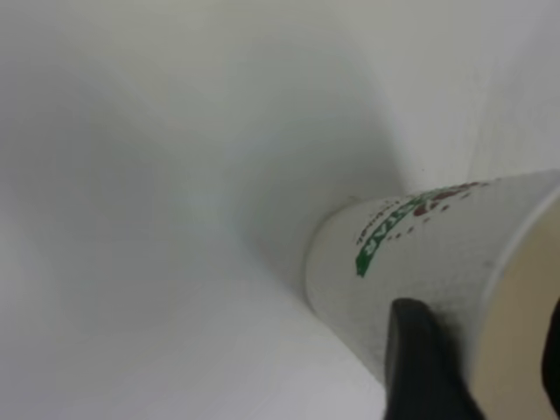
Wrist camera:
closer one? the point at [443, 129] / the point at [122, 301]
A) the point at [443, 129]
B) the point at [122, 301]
B)

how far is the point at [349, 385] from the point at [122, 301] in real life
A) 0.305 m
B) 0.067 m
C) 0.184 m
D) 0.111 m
D)

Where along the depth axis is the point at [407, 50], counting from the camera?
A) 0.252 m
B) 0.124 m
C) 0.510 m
A)

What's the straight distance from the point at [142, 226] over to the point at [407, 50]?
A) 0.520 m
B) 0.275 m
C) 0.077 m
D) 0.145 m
D)

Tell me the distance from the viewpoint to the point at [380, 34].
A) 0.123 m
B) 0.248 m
B)

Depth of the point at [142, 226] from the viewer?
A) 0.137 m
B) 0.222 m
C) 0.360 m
B)

